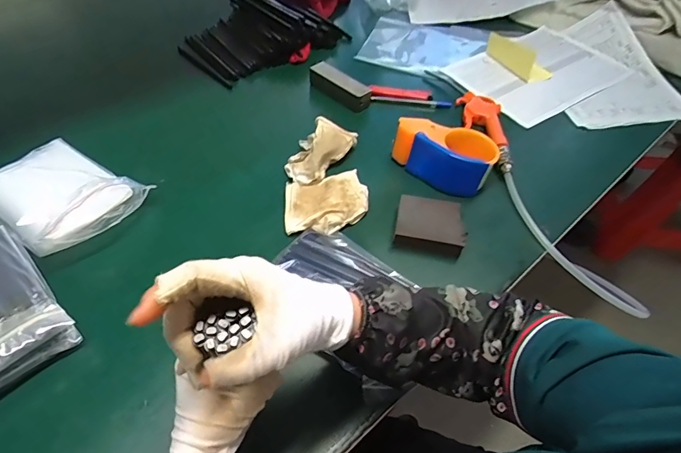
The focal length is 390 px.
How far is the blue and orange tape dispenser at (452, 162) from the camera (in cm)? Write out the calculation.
Opposite edges: (394, 139), (497, 162)
True size ≈ 14.5 cm
Size in the image = sqrt((497 - 394)^2 + (162 - 139)^2) = 106 px
Depth = focal length * true size / size in the image = 390 * 14.5 / 106 = 53.3 cm
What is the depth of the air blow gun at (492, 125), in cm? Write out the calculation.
Opposite edges: (477, 95), (503, 173)
True size ≈ 12.5 cm
Size in the image = sqrt((503 - 477)^2 + (173 - 95)^2) = 82 px
Depth = focal length * true size / size in the image = 390 * 12.5 / 82 = 59.5 cm
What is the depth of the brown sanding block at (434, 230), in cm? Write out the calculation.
Opposite edges: (395, 224), (466, 234)
True size ≈ 9.0 cm
Size in the image = sqrt((466 - 395)^2 + (234 - 224)^2) = 72 px
Depth = focal length * true size / size in the image = 390 * 9.0 / 72 = 48.8 cm
